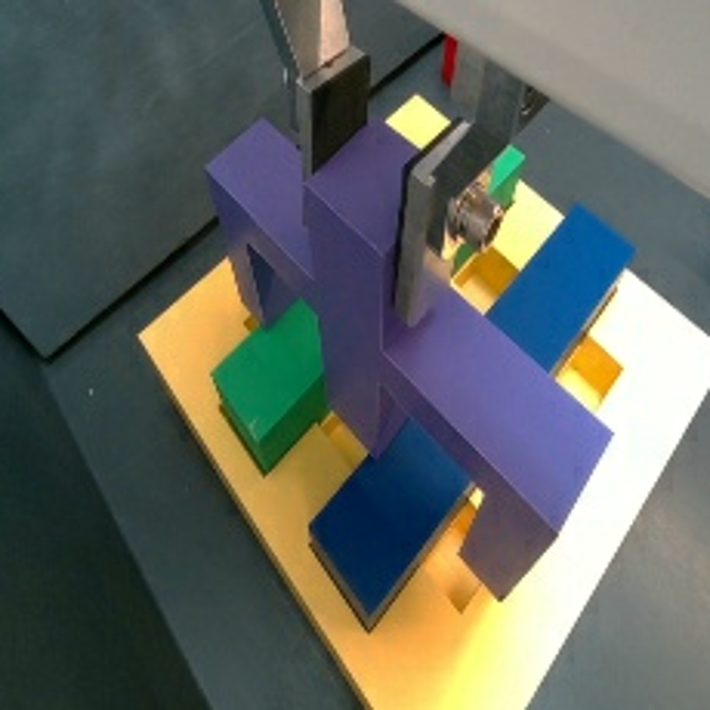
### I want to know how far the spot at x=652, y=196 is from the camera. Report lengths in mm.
385 mm

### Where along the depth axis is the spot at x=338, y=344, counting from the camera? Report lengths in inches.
6.8 in

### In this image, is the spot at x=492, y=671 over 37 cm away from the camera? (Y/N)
N

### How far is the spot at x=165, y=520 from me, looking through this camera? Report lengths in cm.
28.0 cm

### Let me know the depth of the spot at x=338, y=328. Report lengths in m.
0.167 m

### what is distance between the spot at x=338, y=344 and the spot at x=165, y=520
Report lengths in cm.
16.8 cm

